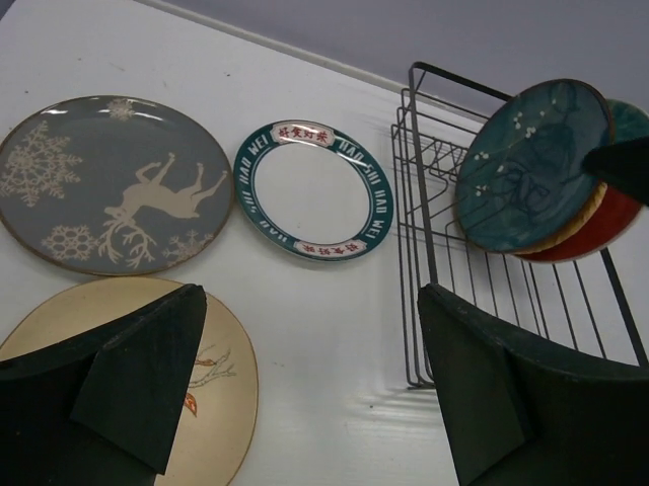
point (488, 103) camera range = 71.1 centimeters
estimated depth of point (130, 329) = 9.8 centimeters
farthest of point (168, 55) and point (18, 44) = point (168, 55)
